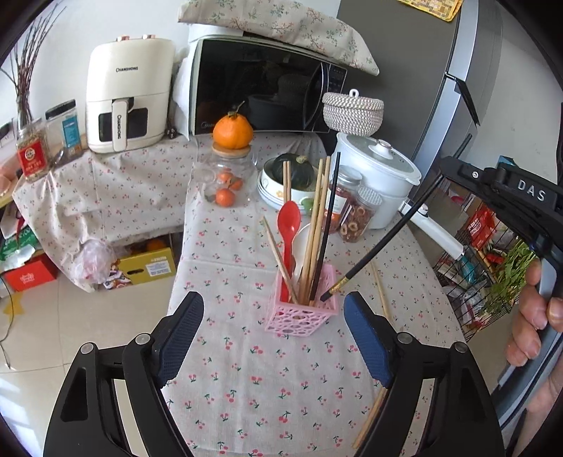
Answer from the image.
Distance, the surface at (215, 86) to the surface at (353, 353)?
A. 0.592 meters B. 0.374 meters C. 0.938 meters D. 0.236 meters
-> A
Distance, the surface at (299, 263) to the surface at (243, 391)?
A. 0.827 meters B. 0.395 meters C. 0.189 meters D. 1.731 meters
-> C
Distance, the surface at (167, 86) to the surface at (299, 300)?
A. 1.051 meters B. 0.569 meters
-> B
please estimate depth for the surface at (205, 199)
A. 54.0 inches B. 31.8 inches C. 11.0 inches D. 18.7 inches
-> D
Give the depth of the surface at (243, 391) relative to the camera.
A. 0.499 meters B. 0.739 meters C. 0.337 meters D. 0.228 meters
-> D
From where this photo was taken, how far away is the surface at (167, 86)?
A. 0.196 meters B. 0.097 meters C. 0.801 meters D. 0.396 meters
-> D
